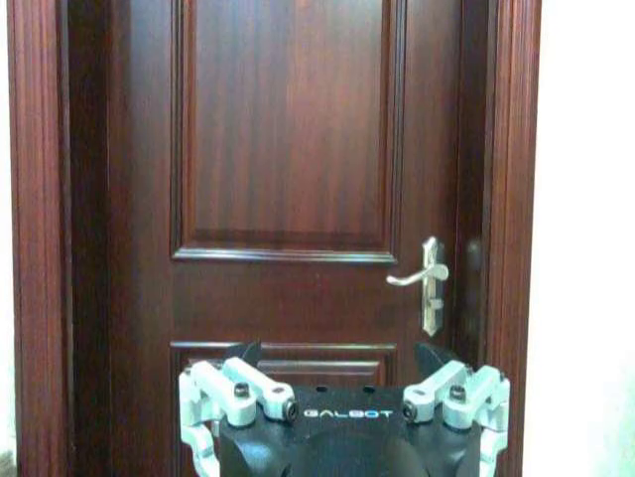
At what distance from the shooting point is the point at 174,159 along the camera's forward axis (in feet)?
1.983

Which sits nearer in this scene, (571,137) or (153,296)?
(571,137)

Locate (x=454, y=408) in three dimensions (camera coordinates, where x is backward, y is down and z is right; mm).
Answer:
(-119, 46, 49)

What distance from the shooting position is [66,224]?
20.29 inches

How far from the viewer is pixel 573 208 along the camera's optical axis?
52.6 cm

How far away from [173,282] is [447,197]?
21.37 inches

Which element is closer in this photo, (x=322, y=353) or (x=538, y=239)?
(x=538, y=239)

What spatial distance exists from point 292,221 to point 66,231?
367 millimetres

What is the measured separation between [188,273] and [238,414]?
55.1 cm

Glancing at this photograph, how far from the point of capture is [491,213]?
1.759ft

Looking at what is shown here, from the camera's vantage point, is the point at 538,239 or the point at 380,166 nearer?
the point at 538,239

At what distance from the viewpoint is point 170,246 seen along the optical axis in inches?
24.12

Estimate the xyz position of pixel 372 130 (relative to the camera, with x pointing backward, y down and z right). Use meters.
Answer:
(-0.623, -0.162, 0.100)

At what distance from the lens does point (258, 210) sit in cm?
62.2

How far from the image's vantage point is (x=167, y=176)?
60.5cm

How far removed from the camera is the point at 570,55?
517 millimetres

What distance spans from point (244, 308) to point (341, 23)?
447mm
